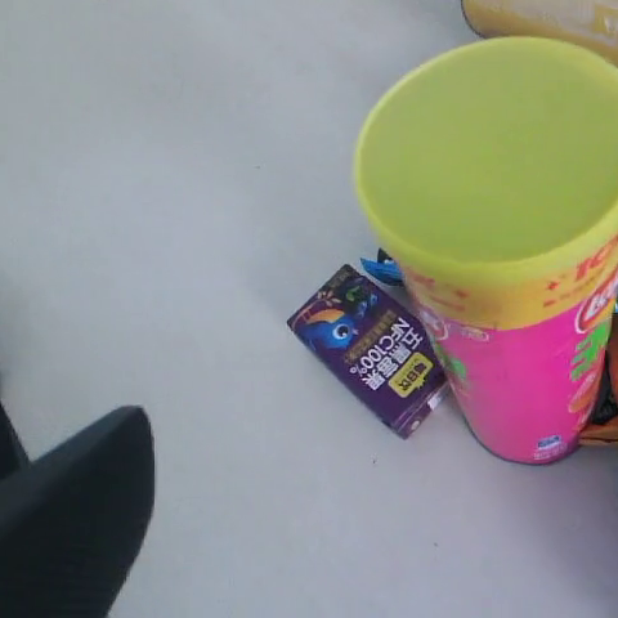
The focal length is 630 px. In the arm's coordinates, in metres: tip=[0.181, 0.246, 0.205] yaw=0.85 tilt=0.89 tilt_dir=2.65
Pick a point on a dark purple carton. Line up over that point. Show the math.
Dark purple carton: pixel (371, 341)
Spot straight below the gripper: (503, 559)
Offset right in the image ≈ -0.058 m
Offset up in the image ≈ 0.104 m
Image right, in the arm's axes = (cos(yaw), sin(yaw)) = (cos(0.85), sin(0.85)) = (0.660, 0.751)
Image up, in the arm's axes = (-sin(yaw), cos(yaw)) = (-0.751, 0.660)
Move = offset right * image right + offset up * image up = -0.058 * (0.660, 0.751) + 0.104 * (-0.751, 0.660) = (-0.116, 0.025) m
Goal = tip + move = (0.181, 0.246) + (-0.116, 0.025) = (0.065, 0.271) m
Distance to move = sqrt((-0.116)^2 + 0.025^2) = 0.119 m
Lined up before moving (within 0.02 m)? 0.119 >= 0.02, so no
